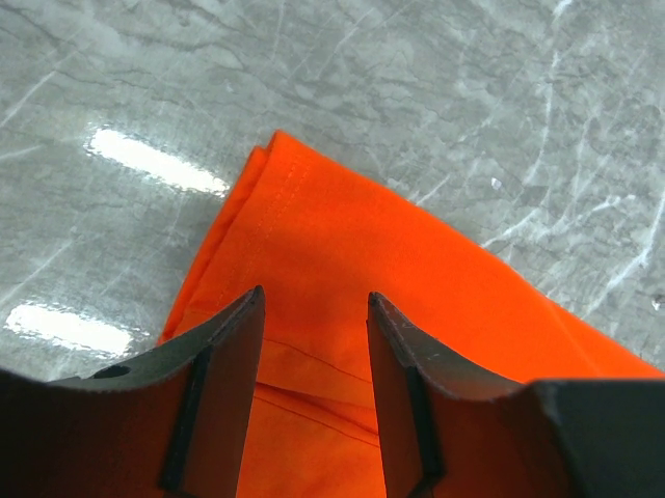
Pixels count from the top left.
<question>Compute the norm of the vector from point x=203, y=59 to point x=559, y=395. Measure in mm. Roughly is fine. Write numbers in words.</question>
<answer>One hundred ninety-five millimetres</answer>
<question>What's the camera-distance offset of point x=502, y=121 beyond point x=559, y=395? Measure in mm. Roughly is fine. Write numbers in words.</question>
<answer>Two hundred eight millimetres</answer>
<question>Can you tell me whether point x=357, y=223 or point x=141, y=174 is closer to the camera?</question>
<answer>Point x=141, y=174</answer>
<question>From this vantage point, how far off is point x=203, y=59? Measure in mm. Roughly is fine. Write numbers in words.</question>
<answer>One hundred eighty-three millimetres</answer>
